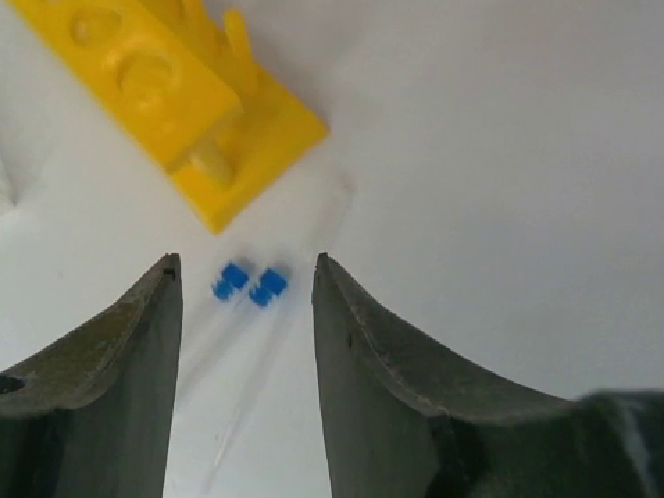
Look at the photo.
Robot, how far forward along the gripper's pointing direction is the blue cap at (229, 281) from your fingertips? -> Looks like 0.066 meters.
